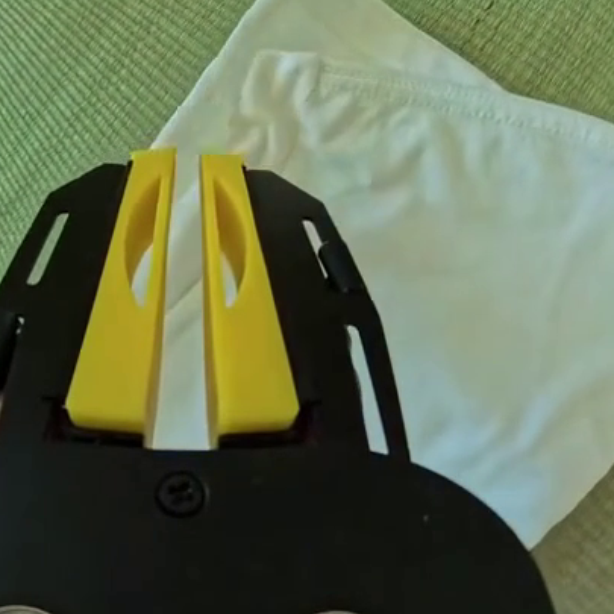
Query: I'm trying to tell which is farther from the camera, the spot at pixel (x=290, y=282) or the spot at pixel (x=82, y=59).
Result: The more distant is the spot at pixel (x=82, y=59).
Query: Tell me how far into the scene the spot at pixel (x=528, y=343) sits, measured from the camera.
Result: The camera is 22.2 cm from the spot at pixel (x=528, y=343).
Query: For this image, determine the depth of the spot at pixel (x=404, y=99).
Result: It's 21.2 cm away.
